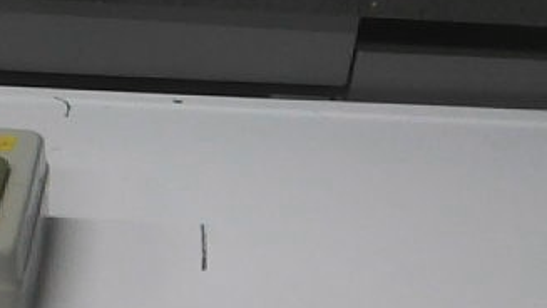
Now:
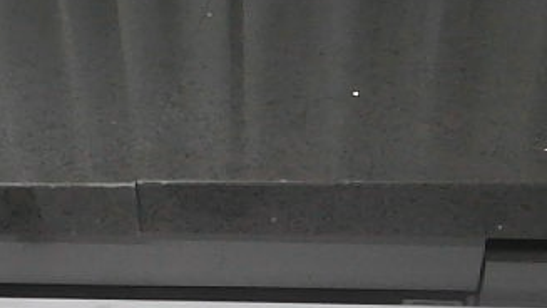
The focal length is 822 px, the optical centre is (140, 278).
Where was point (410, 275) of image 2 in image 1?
[279, 64]
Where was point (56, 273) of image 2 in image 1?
out of view
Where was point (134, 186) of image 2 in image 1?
out of view
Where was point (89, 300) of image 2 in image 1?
out of view
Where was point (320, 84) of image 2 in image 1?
out of view
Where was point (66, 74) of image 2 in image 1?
out of view
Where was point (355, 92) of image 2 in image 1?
out of view
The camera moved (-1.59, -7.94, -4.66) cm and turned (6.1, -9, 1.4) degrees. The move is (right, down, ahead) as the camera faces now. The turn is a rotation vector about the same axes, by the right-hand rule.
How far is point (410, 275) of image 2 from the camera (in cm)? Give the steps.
In image 1: (279, 64)
Lens distortion: small
With the camera's turn undone = (279, 64) rotated by (-6.1, 9, -1.4) degrees = (408, 144)
Shift in y = 144 − 275 = -131 px
Pixels from centre = 144 − 278 = -134 px
Depth = (focal length × move down − pixels from centre × move ahead) / shift = (822 × (-7.94) − (-134) × (-4.66)) / (-131) = (-6526.68 − 624.44) / (-131) = -7151.12 / (-131) = 54.6 cm
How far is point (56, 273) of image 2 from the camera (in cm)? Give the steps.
In image 1: out of view, so can't triangulate
Estimated depth ≈ 59.2 cm
